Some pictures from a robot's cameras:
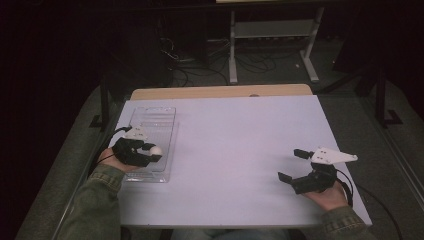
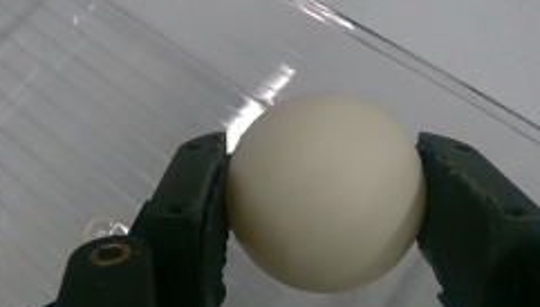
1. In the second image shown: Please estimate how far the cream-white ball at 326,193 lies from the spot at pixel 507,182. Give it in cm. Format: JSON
{"answer_cm": 3.1}
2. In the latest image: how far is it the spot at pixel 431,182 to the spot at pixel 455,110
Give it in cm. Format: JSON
{"answer_cm": 11.3}
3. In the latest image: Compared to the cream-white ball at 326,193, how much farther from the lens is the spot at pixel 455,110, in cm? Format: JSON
{"answer_cm": 11.2}
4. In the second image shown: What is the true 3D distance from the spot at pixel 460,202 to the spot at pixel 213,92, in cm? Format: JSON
{"answer_cm": 14.0}
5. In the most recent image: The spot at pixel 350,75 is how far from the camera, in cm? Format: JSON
{"answer_cm": 20.4}
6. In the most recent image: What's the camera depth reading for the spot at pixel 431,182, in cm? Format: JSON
{"answer_cm": 9.3}
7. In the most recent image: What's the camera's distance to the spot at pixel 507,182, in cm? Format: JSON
{"answer_cm": 8.1}
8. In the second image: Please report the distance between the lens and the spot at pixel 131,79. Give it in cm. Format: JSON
{"answer_cm": 21.2}
